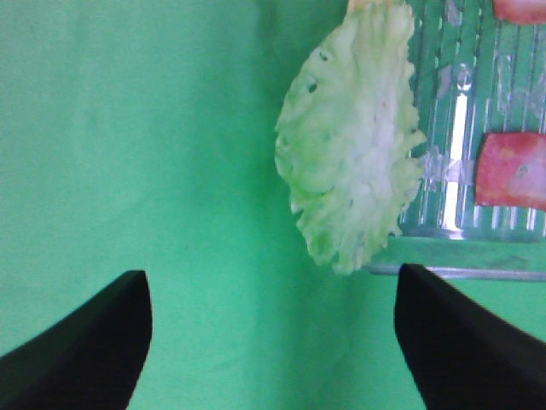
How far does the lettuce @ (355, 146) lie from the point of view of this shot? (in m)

0.183 metres.

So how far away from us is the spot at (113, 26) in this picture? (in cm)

23.2 centimetres.

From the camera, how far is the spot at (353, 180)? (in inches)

7.3 inches.

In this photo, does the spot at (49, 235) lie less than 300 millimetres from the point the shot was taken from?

Yes.

